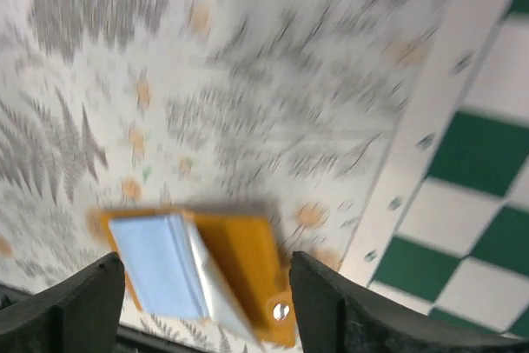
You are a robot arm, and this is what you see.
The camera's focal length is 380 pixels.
The chequered board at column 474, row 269 — left of the gripper or not?
no
Along the approach direction, how far is the chequered board past the fingertips? (Unit: cm) Reply in plain English.
I'd say 2.5 cm.
